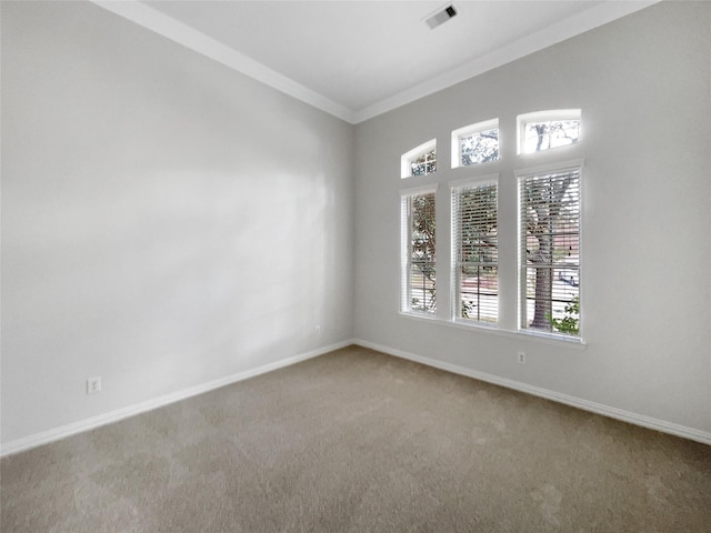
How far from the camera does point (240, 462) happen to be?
2076mm

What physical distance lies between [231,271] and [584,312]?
3.47m

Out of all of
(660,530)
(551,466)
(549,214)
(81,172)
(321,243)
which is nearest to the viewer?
(660,530)

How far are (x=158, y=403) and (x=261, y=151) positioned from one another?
2.80 m

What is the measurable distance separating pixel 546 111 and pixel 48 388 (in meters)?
4.84

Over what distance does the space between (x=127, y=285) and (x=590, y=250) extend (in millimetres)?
4064

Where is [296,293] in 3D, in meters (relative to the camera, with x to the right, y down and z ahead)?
(-0.76, 0.35, 4.02)

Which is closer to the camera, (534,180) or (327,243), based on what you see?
(534,180)

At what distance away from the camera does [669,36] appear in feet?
7.98

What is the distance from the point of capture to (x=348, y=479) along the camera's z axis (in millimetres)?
1914

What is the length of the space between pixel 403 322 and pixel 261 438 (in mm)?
2369

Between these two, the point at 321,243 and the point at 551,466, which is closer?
the point at 551,466

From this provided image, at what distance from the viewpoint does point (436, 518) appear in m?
1.63

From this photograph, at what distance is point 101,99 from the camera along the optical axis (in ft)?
8.37

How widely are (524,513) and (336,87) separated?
175 inches

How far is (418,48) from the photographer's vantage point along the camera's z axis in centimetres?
325

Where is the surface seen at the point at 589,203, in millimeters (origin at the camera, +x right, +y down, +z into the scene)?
(2089, -561, 2793)

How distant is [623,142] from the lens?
2621 mm

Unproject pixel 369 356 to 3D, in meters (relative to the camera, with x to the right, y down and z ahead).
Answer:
(0.19, 1.22, 4.23)

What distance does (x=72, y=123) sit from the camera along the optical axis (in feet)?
7.93

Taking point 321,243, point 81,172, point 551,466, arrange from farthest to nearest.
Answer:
point 321,243 → point 81,172 → point 551,466

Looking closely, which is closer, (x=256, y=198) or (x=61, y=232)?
(x=61, y=232)

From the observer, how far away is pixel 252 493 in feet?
5.91
